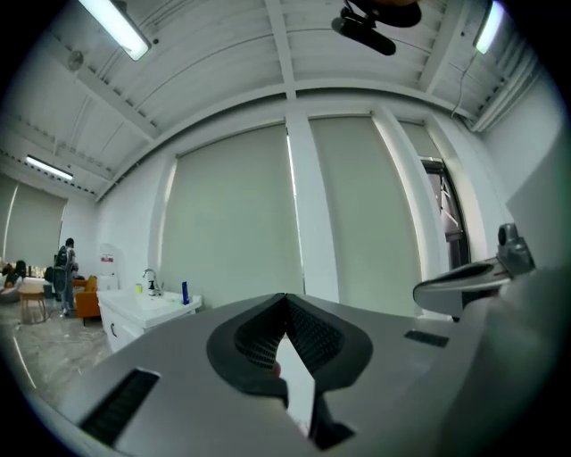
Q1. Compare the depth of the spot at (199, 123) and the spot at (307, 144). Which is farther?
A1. spot at (199, 123)

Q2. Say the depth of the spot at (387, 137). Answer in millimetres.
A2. 1059

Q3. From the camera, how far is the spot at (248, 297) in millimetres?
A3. 974

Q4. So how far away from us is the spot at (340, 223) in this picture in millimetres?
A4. 1020

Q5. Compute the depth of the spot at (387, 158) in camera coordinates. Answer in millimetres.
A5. 1057

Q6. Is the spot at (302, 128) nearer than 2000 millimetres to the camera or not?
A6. yes

